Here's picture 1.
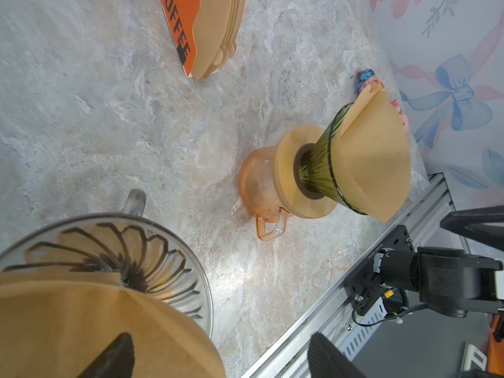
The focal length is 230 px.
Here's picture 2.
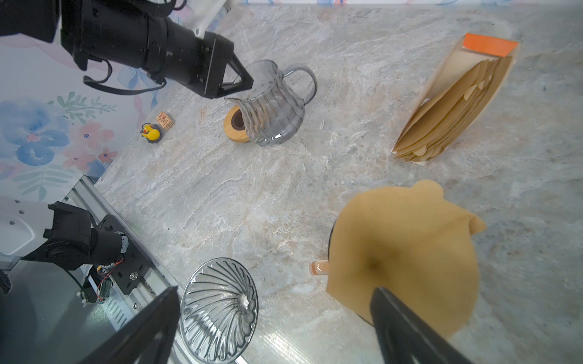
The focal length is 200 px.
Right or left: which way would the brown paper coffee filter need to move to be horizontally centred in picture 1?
left
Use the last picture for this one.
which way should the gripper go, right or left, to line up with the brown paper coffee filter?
right
